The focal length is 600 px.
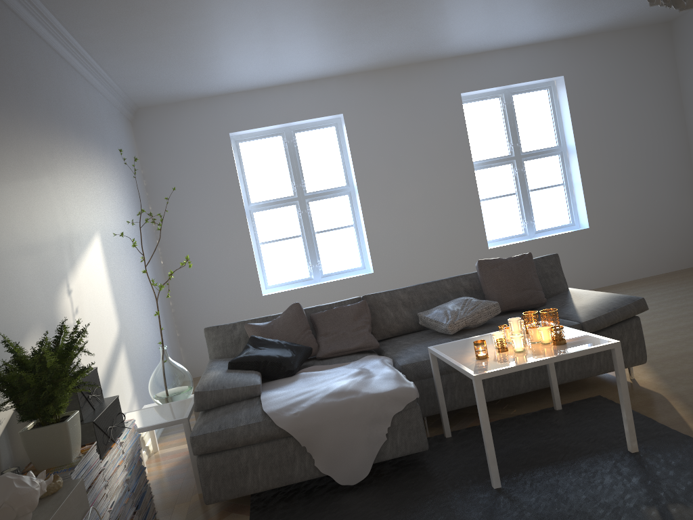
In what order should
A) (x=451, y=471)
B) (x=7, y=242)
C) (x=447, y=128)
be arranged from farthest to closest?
1. (x=447, y=128)
2. (x=451, y=471)
3. (x=7, y=242)

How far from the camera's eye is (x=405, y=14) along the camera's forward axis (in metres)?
4.78

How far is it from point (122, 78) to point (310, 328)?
8.95ft

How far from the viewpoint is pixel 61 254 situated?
3.17 metres

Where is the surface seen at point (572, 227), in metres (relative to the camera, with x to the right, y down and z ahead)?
(2.61, -0.49, 6.94)

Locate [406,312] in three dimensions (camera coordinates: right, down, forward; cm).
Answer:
(41, 29, 411)

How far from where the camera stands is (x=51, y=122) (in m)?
3.44

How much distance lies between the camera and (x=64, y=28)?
149 inches

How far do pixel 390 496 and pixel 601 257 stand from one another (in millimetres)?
5041

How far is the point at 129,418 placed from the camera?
3.33 meters

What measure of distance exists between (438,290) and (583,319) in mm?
1023

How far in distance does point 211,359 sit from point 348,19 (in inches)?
109

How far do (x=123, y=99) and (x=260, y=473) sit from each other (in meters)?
4.05

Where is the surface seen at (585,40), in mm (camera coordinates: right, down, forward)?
(2645, -2540, 6654)

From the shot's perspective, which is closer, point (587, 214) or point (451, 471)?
point (451, 471)

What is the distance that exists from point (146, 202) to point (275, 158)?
1.43 metres

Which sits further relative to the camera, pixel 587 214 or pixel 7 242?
pixel 587 214

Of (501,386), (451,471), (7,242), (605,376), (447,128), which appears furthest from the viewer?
(447,128)

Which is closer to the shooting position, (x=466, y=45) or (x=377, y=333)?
(x=377, y=333)

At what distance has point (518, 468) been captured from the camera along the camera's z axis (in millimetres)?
2697

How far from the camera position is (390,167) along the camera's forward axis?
21.0ft

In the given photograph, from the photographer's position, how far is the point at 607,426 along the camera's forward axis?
296cm

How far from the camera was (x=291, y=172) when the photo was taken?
256 inches
